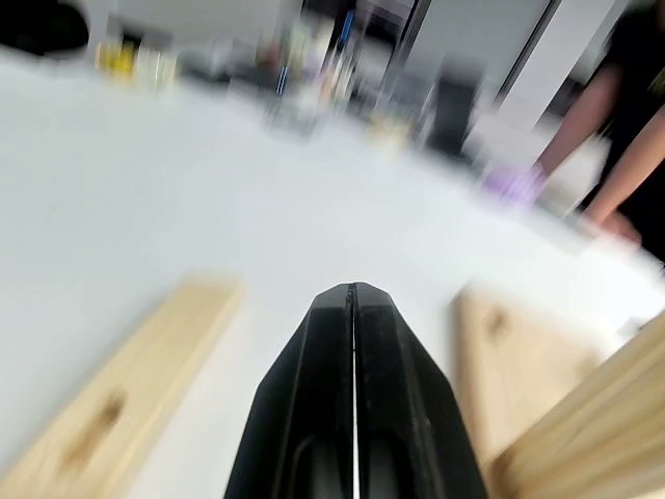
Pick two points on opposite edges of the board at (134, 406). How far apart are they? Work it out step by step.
Actual span ≈ 4.0 cm
Endpoints: (97, 373), (160, 429)
Span in pixels = √((160 − 97)² + (429 − 373)²) = 84 px
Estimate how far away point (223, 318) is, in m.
0.192
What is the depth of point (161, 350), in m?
0.162
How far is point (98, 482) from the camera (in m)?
0.113
